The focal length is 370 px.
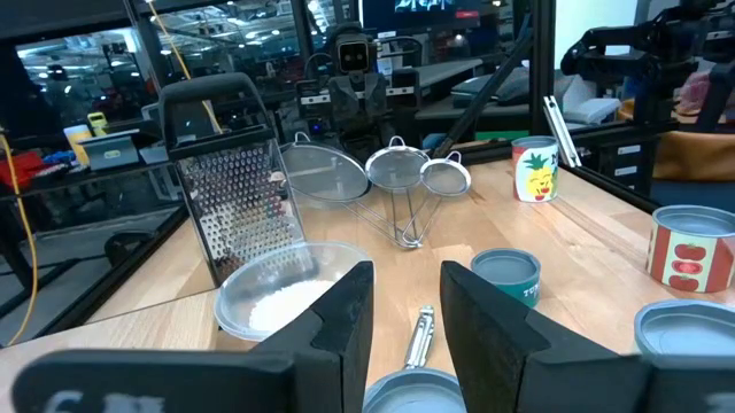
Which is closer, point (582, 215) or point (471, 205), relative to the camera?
point (582, 215)

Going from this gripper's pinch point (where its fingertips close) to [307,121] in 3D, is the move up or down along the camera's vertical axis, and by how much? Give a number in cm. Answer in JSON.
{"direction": "up", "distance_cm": 15.5}

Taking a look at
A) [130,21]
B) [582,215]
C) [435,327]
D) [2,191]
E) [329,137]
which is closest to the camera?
[435,327]

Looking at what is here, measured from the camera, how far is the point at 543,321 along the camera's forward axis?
0.069 m

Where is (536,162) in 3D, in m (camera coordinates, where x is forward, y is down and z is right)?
(0.530, -0.068, 0.238)

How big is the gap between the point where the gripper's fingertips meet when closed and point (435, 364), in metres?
0.223

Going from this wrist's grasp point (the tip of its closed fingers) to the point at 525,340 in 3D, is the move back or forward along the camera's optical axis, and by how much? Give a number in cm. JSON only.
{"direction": "back", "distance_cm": 4.7}

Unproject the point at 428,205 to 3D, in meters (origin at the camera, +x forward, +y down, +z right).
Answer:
(0.607, -0.007, 0.095)

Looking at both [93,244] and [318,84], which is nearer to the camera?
[318,84]

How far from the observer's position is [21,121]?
10.674 ft

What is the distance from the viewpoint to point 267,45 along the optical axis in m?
3.345

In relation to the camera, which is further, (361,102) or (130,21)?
(130,21)

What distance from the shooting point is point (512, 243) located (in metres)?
0.456

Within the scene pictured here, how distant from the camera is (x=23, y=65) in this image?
10.633 ft

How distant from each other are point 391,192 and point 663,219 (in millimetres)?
399

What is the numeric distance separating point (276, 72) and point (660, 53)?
10.536ft

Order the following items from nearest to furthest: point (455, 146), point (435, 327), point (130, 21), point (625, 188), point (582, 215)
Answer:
point (435, 327) < point (582, 215) < point (625, 188) < point (455, 146) < point (130, 21)

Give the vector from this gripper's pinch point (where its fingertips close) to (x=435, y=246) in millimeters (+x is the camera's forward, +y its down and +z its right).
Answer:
(371, 27, 74)

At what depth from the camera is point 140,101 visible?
3409mm

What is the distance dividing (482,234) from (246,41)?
3478 mm

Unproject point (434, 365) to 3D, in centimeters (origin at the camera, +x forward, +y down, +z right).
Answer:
(30.0, 12.6, 5.2)

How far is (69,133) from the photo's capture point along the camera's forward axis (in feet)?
7.111

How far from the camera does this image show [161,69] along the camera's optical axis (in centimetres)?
332.4

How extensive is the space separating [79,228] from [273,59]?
8.429 feet

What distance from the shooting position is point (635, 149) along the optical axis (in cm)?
76.0

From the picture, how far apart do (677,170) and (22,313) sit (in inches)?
145.64

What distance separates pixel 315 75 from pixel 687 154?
1204 millimetres
